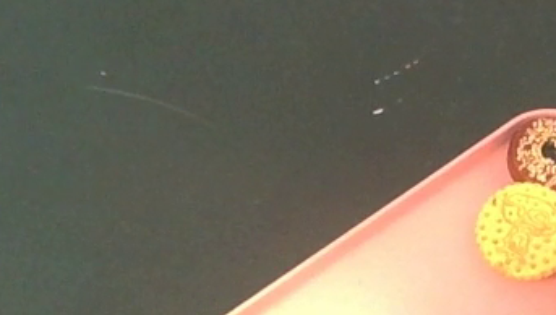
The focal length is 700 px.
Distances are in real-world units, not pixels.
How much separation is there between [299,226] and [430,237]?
0.066m

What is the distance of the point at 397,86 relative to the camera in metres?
0.394

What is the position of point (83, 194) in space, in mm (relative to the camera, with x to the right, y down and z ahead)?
(-98, 18, 383)

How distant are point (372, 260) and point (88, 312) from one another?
5.30 inches

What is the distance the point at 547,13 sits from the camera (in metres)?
0.408

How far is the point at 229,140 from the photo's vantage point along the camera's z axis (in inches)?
15.30

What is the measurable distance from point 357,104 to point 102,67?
0.152 meters

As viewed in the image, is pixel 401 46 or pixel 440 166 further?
pixel 401 46

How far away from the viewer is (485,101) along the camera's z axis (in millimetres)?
381

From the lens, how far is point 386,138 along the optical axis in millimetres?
376

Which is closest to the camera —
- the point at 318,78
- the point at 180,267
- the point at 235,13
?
the point at 180,267

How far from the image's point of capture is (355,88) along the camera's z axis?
39.6 centimetres

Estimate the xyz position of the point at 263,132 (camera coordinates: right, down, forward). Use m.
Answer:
(-0.006, -0.014, 0.389)

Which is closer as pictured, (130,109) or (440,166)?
(440,166)

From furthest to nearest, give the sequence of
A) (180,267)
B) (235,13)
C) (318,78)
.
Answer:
(235,13), (318,78), (180,267)

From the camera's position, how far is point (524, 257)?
0.316m

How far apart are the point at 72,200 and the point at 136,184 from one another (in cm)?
3.3

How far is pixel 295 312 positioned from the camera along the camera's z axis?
0.331 metres

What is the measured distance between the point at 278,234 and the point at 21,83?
183mm

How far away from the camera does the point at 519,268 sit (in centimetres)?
31.4

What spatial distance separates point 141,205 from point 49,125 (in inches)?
3.09

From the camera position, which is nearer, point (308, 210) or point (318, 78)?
point (308, 210)

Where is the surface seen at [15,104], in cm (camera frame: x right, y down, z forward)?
(-14.6, -3.1, 42.1)
